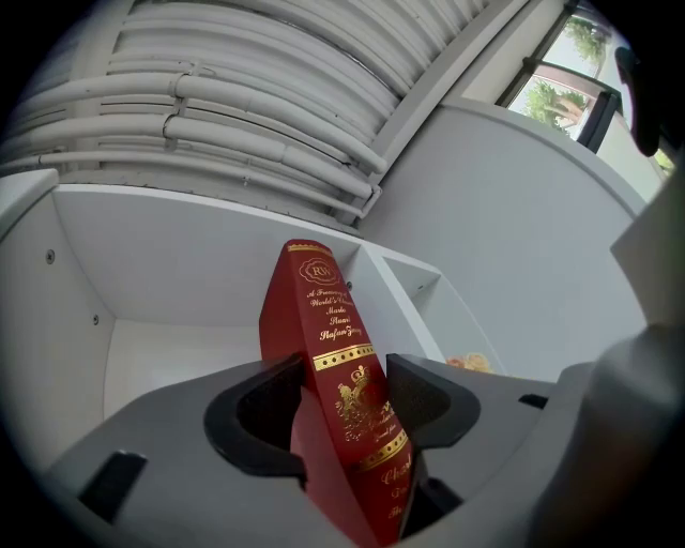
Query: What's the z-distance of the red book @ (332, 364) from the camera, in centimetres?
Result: 8.2cm
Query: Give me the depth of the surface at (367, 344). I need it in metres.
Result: 0.098m
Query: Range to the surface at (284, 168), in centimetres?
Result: 73.9cm
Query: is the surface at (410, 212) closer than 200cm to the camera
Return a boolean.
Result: True
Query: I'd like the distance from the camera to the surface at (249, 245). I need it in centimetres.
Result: 15.8cm
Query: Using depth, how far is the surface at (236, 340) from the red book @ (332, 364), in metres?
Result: 0.259m
